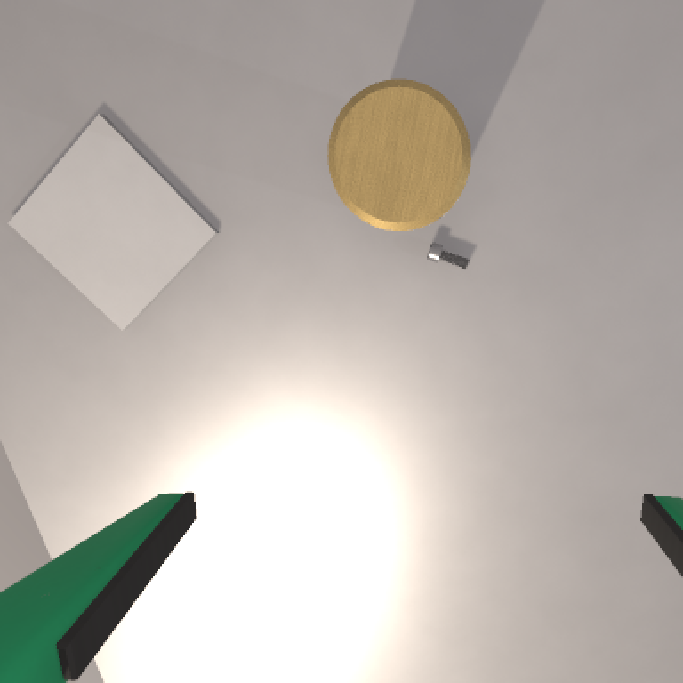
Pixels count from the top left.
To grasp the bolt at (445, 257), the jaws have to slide right.
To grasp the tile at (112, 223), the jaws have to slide left.
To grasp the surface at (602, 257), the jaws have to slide right.
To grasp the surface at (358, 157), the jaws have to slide left.
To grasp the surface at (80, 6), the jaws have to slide left.
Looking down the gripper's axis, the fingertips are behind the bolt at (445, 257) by 25.5 centimeters.
